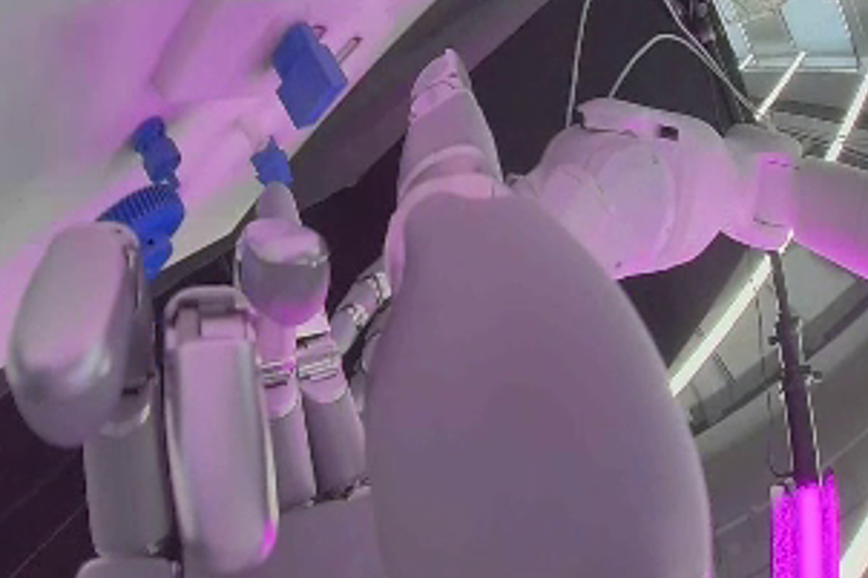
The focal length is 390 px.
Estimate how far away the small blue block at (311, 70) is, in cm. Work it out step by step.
Actual size: about 2.1 cm
Opposite edges: (280, 86), (334, 59)
Size in the image = sqrt((334 - 280)^2 + (86 - 59)^2) = 60 px
Depth = focal length * actual size / size in the image = 390 * 2.1 / 60 = 13.7 cm
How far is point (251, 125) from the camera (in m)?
0.181
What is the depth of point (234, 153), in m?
0.211
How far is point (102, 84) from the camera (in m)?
0.088
